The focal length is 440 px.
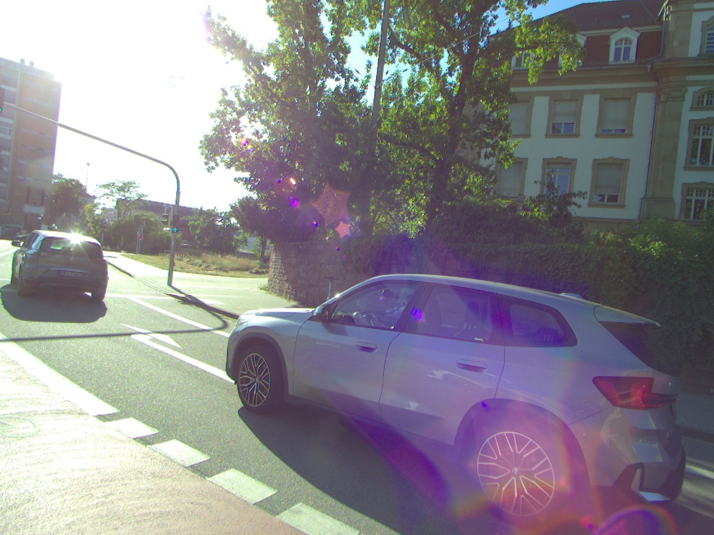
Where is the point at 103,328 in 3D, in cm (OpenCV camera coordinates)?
(-478, 111, 833)

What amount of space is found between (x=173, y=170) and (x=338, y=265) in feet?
32.9

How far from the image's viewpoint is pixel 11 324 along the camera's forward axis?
7.64 metres

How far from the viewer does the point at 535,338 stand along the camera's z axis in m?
3.25

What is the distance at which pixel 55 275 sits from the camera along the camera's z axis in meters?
10.6

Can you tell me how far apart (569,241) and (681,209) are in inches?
792

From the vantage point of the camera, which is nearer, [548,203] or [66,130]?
[548,203]

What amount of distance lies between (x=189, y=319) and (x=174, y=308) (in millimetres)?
2146

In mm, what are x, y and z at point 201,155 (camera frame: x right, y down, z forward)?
(-5291, -3662, 15126)

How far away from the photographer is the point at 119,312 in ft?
34.7

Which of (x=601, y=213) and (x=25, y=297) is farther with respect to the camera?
(x=601, y=213)

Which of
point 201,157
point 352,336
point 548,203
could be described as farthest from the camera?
point 201,157

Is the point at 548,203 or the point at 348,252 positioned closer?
the point at 548,203

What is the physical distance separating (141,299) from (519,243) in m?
11.3

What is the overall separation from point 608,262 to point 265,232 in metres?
15.0

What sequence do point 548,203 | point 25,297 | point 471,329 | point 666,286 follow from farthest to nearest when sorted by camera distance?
point 548,203 > point 25,297 > point 666,286 > point 471,329

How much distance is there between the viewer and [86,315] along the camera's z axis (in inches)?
376

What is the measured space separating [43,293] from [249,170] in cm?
897

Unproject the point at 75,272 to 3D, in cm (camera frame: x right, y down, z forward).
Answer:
(-691, 12, 1085)

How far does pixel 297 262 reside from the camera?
18066 millimetres

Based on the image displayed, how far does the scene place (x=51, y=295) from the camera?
12071mm

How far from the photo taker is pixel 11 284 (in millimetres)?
12860

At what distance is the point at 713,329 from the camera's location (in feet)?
25.5
